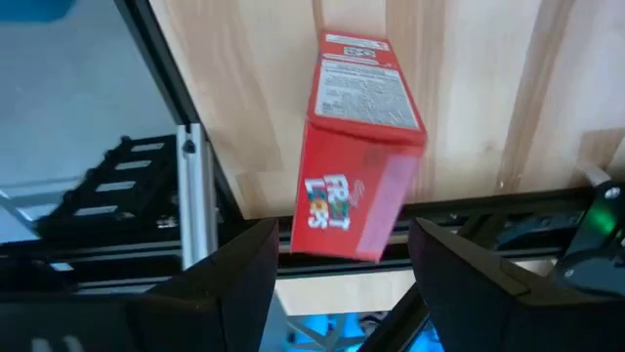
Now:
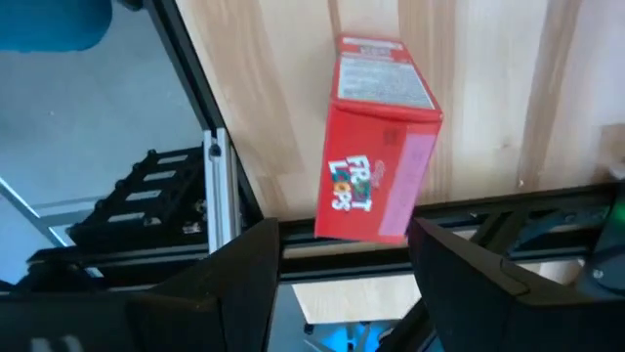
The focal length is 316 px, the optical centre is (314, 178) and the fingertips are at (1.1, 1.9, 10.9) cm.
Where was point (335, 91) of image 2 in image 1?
[313, 105]
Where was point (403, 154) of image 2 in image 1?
[384, 176]
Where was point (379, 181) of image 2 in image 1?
[358, 201]
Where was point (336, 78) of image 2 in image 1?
[315, 88]
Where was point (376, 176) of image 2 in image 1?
[355, 196]
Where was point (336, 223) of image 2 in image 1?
[312, 240]
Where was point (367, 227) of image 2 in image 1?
[345, 244]
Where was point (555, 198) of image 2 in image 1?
[532, 201]
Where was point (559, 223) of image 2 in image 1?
[535, 226]
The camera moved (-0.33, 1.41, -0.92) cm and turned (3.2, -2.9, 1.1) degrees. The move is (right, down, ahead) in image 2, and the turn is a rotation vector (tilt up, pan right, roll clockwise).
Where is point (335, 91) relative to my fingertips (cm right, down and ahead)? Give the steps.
Match in image 1: (313, 105)
Lens distortion: small
Without the rotation = (313, 105) rotated by (-3.2, 2.9, -1.1) degrees = (328, 123)
Parallax in y = 123 - 91 = 32 px
Pixels from centre = 123 - 178 = -55 px
Depth = (focal length * move down - pixels from centre * move ahead) / parallax = (316 * 1.41 - (-55) * (-0.92)) / 32 = (445.56 - 50.6) / 32 = 394.96 / 32 = 12.3 cm
Right of the camera = (x - centre x) * depth / focal length = (335 - 314) * 12.3 / 316 = 0.8 cm
Down from the camera = (y - centre y) * depth / focal length = (91 - 178) * 12.3 / 316 = -3.4 cm
Offset = (right, down, depth) - fingertips = (0.8, -3.4, 12.3) - (1.1, 1.9, 10.9) = (-0.3, -5.3, 1.4) cm
Between the fingers? no
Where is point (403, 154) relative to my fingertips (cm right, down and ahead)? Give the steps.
Match in image 1: (384, 176)
Lens distortion: small
Without the rotation = (384, 176) rotated by (-3.2, 2.9, -1.1) degrees = (401, 192)
Parallax in y = 192 - 154 = 38 px
Pixels from centre = 192 - 178 = 14 px
Depth = (focal length * move down - pixels from centre * move ahead) / parallax = (316 * 1.41 - 14 * (-0.92)) / 38 = (445.56 - (-12.88)) / 38 = 458.44 / 38 = 12.1 cm
Right of the camera = (x - centre x) * depth / focal length = (403 - 314) * 12.1 / 316 = 3.4 cm
Down from the camera = (y - centre y) * depth / focal length = (154 - 178) * 12.1 / 316 = -0.9 cm
Offset = (right, down, depth) - fingertips = (3.4, -0.9, 12.1) - (1.1, 1.9, 10.9) = (2.3, -2.8, 1.2) cm
Between the fingers? no
